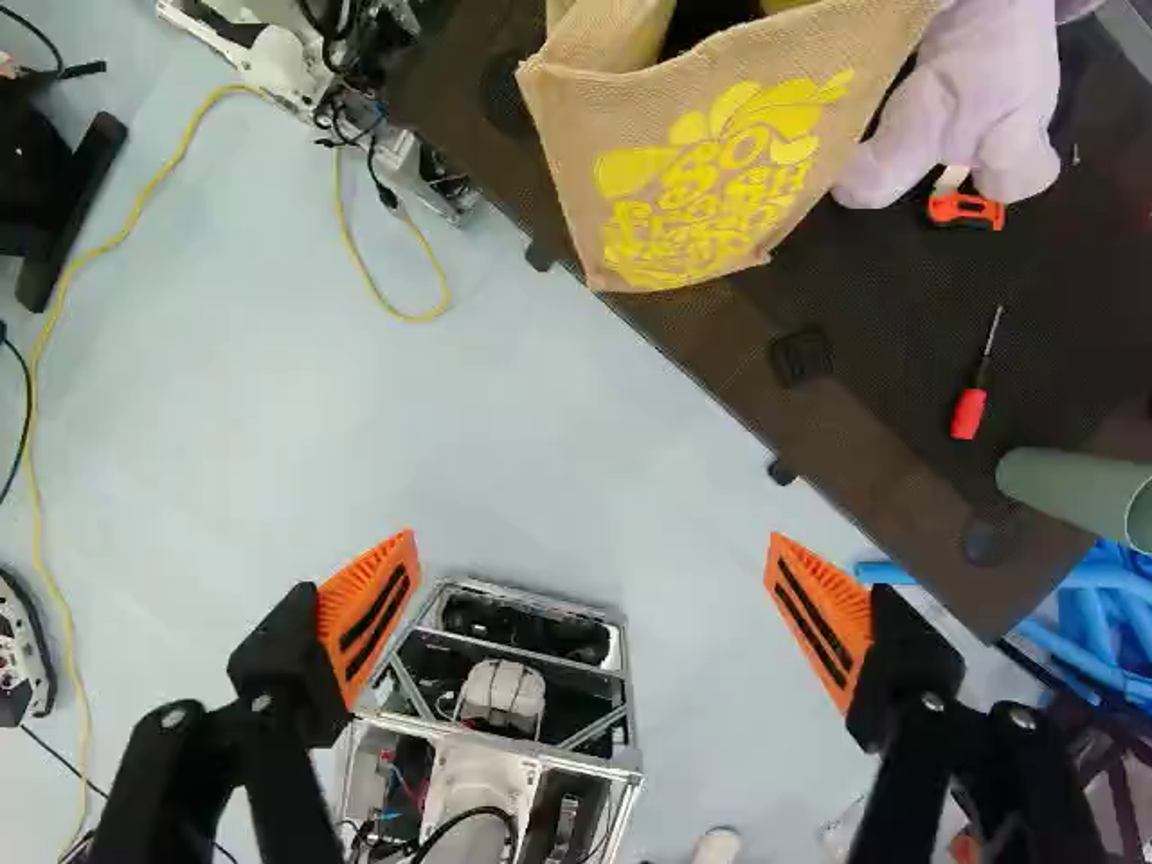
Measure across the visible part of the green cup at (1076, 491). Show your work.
Real size ≈ 7.7 cm
Edges: (1071, 522), (1082, 455)
Size in the image = √((1082 - 1071)² + (522 - 455)²) = 68 px
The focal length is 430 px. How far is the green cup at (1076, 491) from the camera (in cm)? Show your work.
Depth = focal length × real size / size in the image = 430 × 7.7 / 68 = 48.7 cm
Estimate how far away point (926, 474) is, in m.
0.575
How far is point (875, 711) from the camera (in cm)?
11.3
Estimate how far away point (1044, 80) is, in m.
0.364
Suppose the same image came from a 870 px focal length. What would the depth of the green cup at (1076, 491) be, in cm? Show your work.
Depth = focal length × real size / size in the image = 870 × 7.7 / 68 = 98.5 cm
